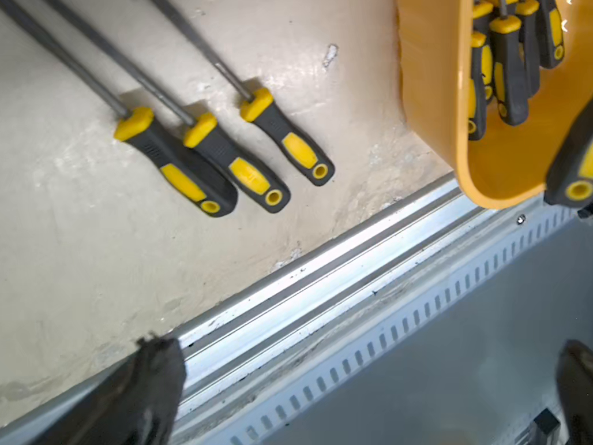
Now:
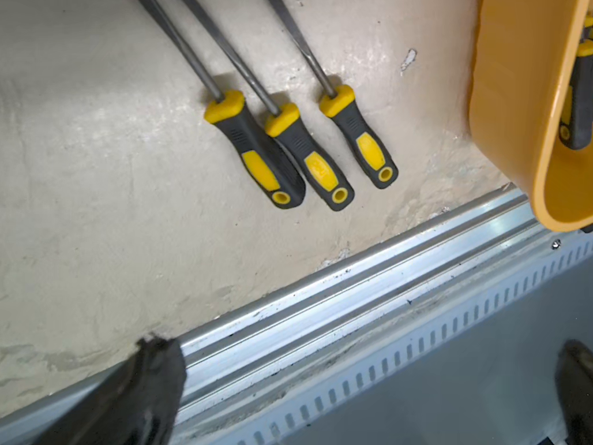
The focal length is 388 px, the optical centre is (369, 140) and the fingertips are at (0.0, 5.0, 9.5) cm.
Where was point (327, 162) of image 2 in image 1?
[254, 166]
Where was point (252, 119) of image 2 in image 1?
[166, 132]
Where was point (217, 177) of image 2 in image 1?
[144, 193]
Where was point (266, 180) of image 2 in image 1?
[190, 191]
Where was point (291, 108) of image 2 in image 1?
[207, 117]
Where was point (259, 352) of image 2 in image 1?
[223, 360]
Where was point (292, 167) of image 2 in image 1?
[218, 175]
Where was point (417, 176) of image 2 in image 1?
[360, 169]
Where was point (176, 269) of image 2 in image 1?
[117, 288]
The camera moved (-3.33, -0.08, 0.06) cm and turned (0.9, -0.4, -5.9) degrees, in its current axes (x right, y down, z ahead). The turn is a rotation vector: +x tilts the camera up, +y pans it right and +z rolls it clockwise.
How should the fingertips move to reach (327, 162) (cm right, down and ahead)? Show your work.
In image 1: (254, 166)
Lens distortion: small
Corrected for the turn = (254, 166) rotated by (-0.9, 0.4, 5.9) degrees = (254, 160)
Parallax in x = 254 - 327 = -73 px
Pixels from centre = 254 - 369 = -115 px
Depth = (focal length * move right - pixels from centre * move ahead) / parallax = (388 * (-3.33) - (-115) * 0.06) / (-73) = (-1292.04 - (-6.9)) / (-73) = -1285.14 / (-73) = 17.6 cm
Right of the camera = (x - centre x) * depth / focal length = (327 - 369) * 17.6 / 388 = -1.9 cm
Down from the camera = (y - centre y) * depth / focal length = (162 - 140) * 17.6 / 388 = 1.0 cm
From the fingertips = (right, down, depth) - fingertips = (-1.9, 1.0, 17.6) - (0.0, 5.0, 9.5) = (-1.9, -4.0, 8.1) cm
Between the fingers? no
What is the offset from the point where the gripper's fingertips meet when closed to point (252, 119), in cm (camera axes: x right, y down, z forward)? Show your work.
In image 1: (166, 132)
Lens distortion: small
Corrected for the turn = (166, 132) rotated by (-0.9, 0.4, 5.9) degrees = (171, 118)
Parallax in x = 171 - 252 = -81 px
Pixels from centre = 171 - 369 = -198 px
Depth = (focal length * move right - pixels from centre * move ahead) / parallax = (388 * (-3.33) - (-198) * 0.06) / (-81) = (-1292.04 - (-11.88)) / (-81) = -1280.16 / (-81) = 15.8 cm
Right of the camera = (x - centre x) * depth / focal length = (252 - 369) * 15.8 / 388 = -4.8 cm
Down from the camera = (y - centre y) * depth / focal length = (119 - 140) * 15.8 / 388 = -0.9 cm
From the fingertips = (right, down, depth) - fingertips = (-4.8, -0.9, 15.8) - (0.0, 5.0, 9.5) = (-4.8, -5.9, 6.3) cm
Between the fingers? no
